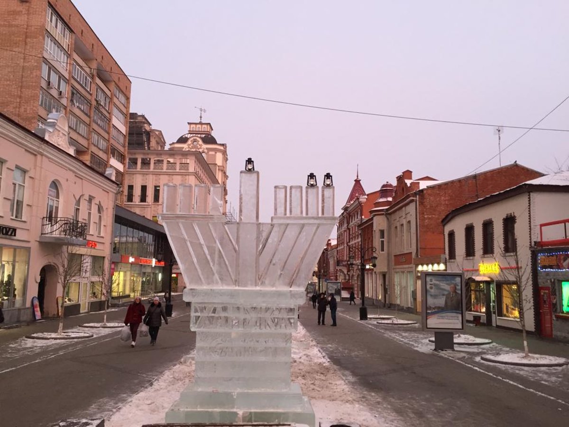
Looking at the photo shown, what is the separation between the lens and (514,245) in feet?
67.0

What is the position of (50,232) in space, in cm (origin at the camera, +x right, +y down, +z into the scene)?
(-1237, 102, 2358)

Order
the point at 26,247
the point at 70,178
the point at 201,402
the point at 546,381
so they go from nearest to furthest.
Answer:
the point at 201,402
the point at 546,381
the point at 26,247
the point at 70,178

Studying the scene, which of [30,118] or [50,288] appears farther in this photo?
[30,118]

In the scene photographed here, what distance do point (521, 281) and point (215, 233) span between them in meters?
18.2

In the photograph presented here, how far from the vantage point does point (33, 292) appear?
22.6 metres

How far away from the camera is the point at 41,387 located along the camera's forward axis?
30.4 ft

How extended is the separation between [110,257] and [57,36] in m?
19.9

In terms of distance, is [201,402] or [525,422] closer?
[201,402]

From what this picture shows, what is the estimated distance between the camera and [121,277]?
131ft

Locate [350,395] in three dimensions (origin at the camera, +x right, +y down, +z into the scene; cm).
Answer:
(127, 353, 862)

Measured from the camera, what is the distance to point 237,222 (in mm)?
6078

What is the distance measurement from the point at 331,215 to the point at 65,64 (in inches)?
1624

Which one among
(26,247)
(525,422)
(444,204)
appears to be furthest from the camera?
(444,204)

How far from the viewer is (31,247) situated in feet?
74.2

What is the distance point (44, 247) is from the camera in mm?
23844

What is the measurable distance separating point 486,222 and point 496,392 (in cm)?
1641

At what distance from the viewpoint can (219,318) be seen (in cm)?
587

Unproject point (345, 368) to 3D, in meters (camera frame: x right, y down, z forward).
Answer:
(1.62, 4.09, 11.73)

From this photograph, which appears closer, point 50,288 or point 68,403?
point 68,403

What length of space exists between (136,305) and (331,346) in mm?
6968

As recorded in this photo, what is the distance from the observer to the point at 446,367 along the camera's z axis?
39.9 feet

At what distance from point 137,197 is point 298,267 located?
235 ft
